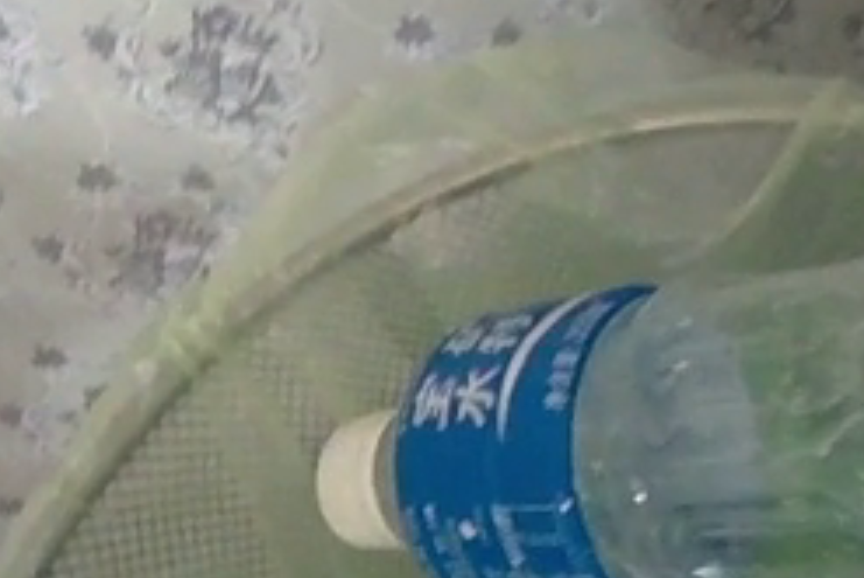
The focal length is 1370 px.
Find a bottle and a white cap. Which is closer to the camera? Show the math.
Bottle: pixel (862, 439), depth ≈ 21.6 cm
White cap: pixel (351, 485), depth ≈ 29.4 cm
Comparison: 21.6 < 29.4
Closer: bottle
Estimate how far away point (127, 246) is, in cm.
47.4
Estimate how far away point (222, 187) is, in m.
0.469
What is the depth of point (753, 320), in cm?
23.3
